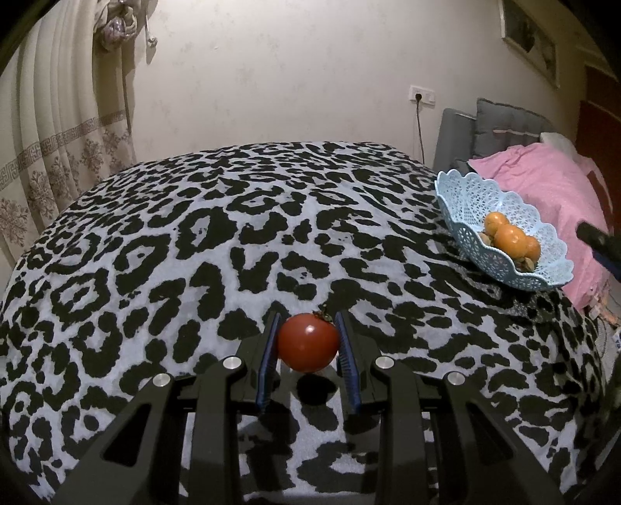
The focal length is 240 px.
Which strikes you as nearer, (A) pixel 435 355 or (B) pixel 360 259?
(A) pixel 435 355

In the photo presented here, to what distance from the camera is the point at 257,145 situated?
1.465 ft

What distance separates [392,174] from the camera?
14.77 inches

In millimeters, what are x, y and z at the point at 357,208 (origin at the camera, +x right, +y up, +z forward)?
(60, 57, 278)

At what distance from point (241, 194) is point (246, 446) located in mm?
266

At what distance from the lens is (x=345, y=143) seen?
1.615 feet

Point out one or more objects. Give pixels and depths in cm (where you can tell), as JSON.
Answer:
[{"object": "red tomato", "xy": [308, 342], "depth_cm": 10.0}, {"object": "table", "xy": [202, 232], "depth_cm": 23.2}, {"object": "curtain", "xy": [58, 147]}, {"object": "pale blue lattice basket", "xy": [465, 202], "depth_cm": 28.3}]

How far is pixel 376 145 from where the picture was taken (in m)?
0.501

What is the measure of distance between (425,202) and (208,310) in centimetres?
30.8

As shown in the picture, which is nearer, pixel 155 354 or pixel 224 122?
pixel 155 354

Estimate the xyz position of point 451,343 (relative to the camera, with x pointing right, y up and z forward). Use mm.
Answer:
(109, -66, 149)

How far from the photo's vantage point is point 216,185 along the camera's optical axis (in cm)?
31.0

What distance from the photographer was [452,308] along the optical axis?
17.3 cm

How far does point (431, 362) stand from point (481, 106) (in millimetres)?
1427

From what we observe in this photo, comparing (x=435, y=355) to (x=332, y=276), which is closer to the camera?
(x=435, y=355)

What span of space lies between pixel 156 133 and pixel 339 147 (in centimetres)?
99.6

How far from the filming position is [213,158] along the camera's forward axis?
0.397 meters

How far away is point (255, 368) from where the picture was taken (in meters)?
0.074
